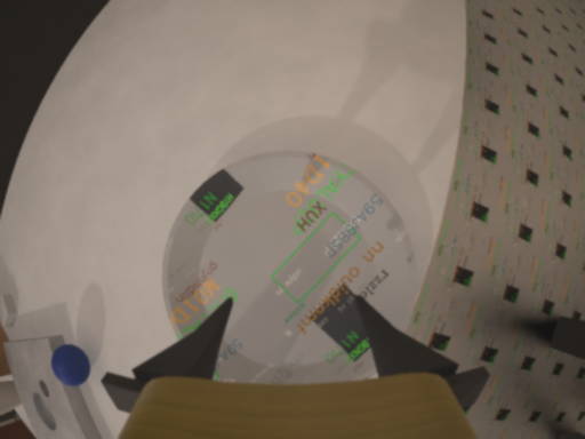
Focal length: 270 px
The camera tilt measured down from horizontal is 78°.
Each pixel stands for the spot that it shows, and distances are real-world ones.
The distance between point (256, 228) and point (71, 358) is 0.214 m.
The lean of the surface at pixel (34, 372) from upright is 90°.
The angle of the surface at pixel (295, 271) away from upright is 90°.
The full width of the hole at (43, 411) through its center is 0.054 m.
